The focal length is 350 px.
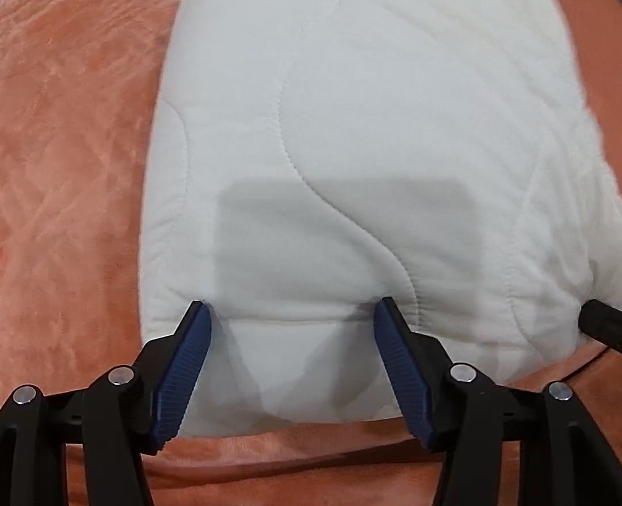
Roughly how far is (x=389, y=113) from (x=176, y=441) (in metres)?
0.204

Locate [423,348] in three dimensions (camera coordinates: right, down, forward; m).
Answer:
(0.030, 0.026, 0.090)

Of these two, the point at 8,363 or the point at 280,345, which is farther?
the point at 8,363

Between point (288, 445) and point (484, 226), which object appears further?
point (288, 445)

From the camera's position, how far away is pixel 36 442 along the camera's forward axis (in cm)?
4.7

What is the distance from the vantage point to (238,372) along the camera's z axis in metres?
0.122

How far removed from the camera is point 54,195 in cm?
20.2

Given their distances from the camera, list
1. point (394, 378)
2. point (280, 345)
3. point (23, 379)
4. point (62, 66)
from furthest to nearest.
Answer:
point (62, 66) → point (23, 379) → point (280, 345) → point (394, 378)

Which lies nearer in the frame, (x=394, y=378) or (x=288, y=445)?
(x=394, y=378)

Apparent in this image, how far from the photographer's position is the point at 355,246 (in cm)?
12.5

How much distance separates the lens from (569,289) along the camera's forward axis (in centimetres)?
13.4

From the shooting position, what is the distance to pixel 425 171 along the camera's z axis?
12.8cm

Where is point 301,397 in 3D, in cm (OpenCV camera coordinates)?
(-0.3, 5.4, 12.2)

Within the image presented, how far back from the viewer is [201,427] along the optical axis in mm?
127

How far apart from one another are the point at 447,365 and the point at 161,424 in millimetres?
70

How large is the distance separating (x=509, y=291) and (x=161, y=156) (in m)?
0.155

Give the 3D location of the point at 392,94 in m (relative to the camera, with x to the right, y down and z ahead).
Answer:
(0.034, -0.064, 0.133)

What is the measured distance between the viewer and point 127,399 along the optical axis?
0.221 ft

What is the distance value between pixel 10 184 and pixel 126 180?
0.114 meters

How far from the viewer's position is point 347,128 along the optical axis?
13.0 centimetres

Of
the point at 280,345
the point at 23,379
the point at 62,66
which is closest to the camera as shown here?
the point at 280,345

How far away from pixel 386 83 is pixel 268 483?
0.725ft

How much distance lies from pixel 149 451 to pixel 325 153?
11.2 centimetres
